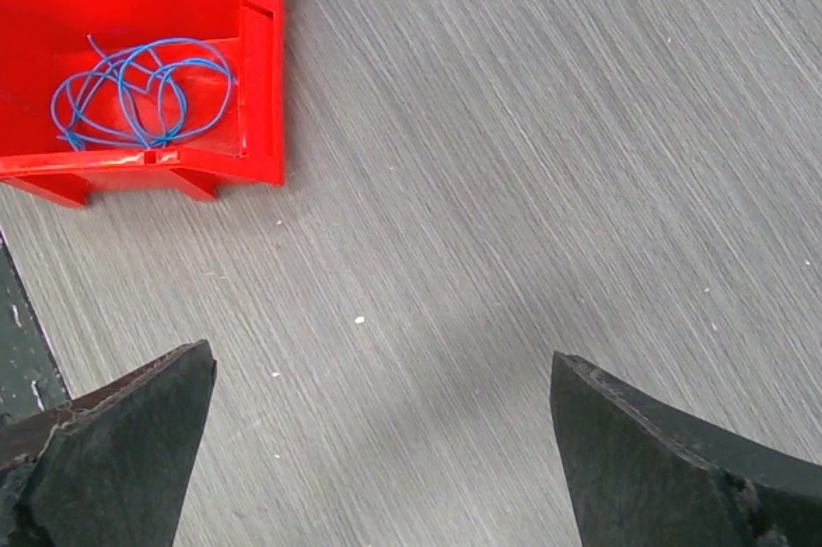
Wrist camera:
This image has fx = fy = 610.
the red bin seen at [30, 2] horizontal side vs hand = left
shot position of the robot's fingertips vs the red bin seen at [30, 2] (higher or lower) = lower
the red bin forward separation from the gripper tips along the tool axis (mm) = 263
